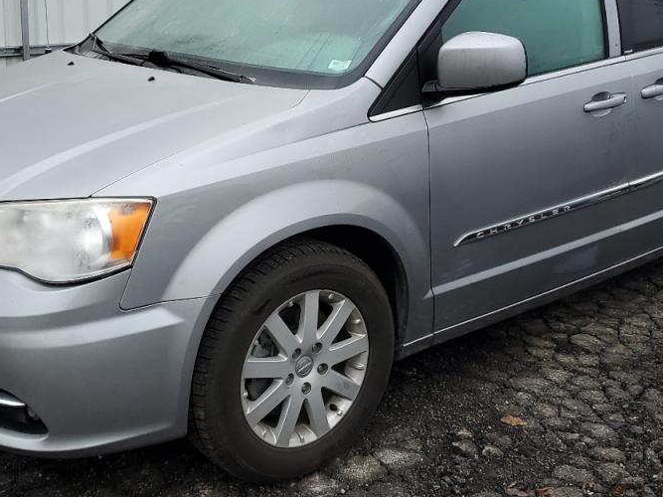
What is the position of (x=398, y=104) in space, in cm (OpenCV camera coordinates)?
(21, -45, 321)

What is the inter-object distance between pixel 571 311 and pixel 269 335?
6.88ft

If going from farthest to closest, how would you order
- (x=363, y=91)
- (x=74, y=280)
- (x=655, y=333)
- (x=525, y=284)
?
1. (x=655, y=333)
2. (x=525, y=284)
3. (x=363, y=91)
4. (x=74, y=280)

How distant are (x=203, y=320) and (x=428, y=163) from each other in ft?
3.06

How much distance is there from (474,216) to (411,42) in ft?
2.04

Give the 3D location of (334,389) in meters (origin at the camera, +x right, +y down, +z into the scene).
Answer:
(0.01, 0.43, 3.15)

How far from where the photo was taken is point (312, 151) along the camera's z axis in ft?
9.78

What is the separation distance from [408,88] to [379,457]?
1183mm

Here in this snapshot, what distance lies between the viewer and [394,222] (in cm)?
317

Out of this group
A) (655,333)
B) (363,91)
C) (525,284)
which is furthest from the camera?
(655,333)

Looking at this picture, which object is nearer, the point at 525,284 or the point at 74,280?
the point at 74,280

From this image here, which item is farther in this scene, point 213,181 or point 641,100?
point 641,100

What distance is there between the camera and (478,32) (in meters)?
3.32

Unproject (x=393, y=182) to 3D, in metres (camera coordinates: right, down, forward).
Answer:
(0.19, -0.20, 3.16)

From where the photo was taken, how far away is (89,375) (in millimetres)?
2650

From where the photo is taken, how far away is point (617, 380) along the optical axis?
12.9ft

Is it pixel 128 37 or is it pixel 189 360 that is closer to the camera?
pixel 189 360

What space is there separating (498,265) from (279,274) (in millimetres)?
1022

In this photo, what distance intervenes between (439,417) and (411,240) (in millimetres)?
730

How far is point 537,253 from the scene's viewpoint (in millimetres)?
3722

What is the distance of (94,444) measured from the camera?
9.00 ft

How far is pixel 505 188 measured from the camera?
350cm

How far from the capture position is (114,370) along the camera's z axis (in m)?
2.67
